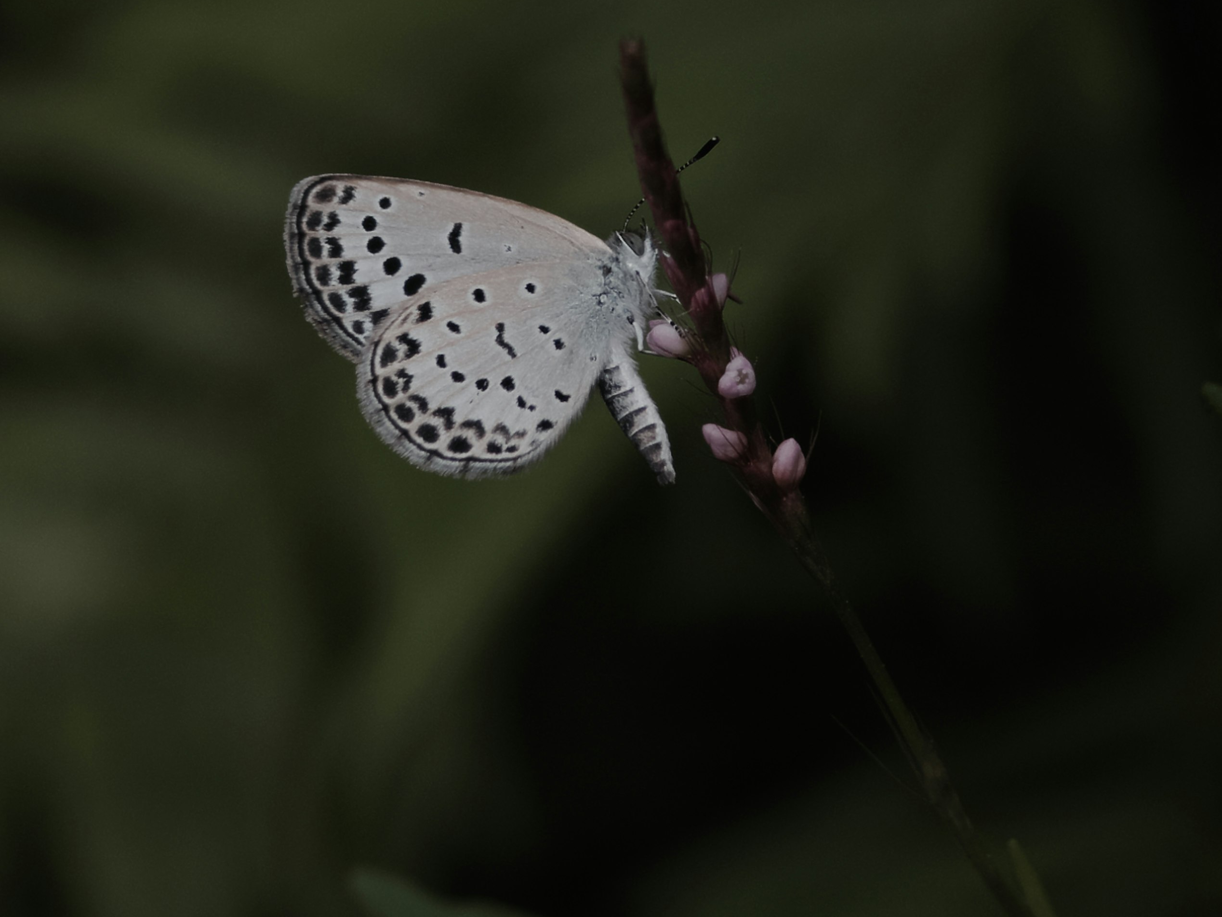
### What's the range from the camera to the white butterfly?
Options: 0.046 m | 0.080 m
0.080 m

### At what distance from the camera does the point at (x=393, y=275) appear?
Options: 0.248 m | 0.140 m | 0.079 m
0.079 m

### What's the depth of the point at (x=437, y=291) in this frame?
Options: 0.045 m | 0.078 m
0.078 m

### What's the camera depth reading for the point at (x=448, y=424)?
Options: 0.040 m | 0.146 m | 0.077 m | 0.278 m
0.077 m

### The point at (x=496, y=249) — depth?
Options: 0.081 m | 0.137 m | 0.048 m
0.081 m

